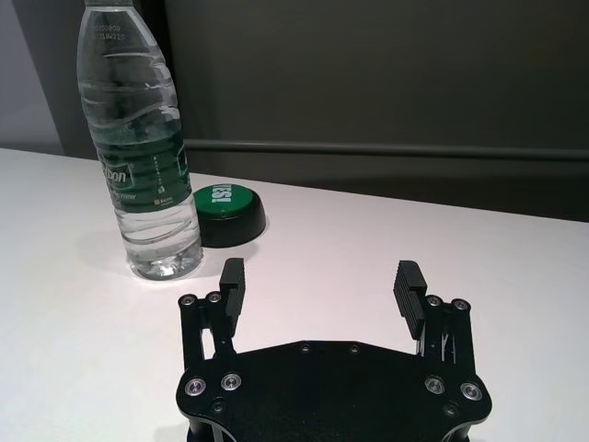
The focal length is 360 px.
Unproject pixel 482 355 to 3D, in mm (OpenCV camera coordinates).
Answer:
(125, 88, 241)

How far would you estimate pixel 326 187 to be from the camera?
0.970 meters

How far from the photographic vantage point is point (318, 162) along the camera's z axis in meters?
0.937

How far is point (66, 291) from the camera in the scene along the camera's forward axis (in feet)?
0.976

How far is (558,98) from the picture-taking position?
769 millimetres

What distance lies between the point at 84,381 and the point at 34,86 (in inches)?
20.35

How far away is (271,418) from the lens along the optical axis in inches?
3.64

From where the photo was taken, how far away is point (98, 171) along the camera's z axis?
512mm

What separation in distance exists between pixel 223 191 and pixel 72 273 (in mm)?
154

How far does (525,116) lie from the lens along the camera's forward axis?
798 millimetres

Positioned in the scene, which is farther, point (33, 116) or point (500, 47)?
point (500, 47)

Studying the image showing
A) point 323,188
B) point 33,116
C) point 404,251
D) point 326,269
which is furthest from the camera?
point 323,188

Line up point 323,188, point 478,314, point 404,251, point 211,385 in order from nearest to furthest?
point 211,385, point 478,314, point 404,251, point 323,188

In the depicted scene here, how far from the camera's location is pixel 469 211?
40.9cm

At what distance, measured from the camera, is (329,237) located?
1.204 ft

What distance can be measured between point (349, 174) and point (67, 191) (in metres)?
0.650

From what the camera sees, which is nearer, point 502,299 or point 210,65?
point 502,299

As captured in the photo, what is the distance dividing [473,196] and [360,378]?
93.0 centimetres

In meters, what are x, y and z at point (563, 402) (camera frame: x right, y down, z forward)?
(0.158, 0.105, 0.212)

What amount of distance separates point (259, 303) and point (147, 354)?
8.6 cm

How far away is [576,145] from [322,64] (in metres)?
0.604

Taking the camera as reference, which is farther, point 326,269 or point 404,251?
point 404,251

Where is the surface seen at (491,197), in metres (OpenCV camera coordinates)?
(0.494, -0.070, 0.913)
